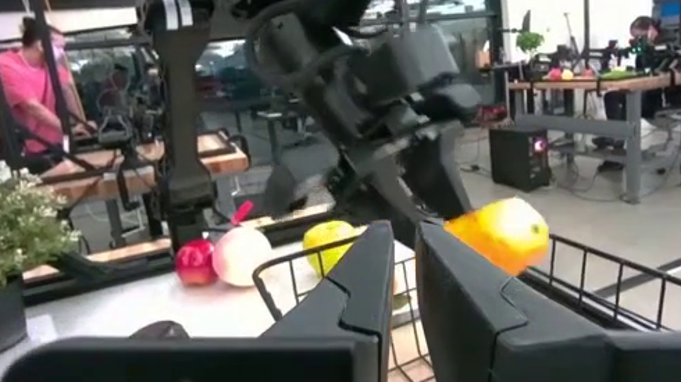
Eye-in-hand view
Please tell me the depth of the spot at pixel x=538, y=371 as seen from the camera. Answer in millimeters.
Approximately 48 millimeters.

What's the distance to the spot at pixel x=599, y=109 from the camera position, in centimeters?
The camera is 291 centimeters from the spot at pixel x=599, y=109.

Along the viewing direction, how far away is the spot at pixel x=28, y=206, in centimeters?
52 centimeters, roughly.

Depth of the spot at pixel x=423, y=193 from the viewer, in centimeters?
It's roughly 32 centimeters from the lens.

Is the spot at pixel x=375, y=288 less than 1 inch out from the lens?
no

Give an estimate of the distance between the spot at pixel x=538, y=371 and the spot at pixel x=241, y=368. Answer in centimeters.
Somewhere around 3 centimeters.

